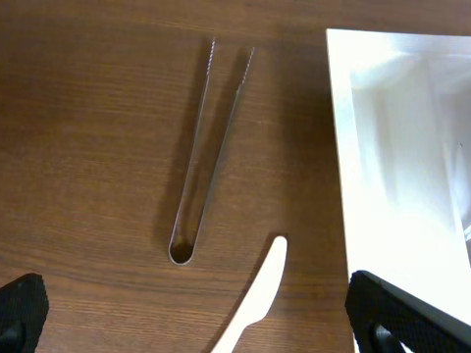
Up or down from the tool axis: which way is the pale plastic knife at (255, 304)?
down
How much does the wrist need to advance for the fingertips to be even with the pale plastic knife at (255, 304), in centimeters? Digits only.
12.7
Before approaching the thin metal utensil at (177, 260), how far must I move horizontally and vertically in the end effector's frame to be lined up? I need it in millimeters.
left: 19, down: 119
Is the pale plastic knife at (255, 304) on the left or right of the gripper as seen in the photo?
right
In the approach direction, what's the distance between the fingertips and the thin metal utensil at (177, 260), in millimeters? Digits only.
151
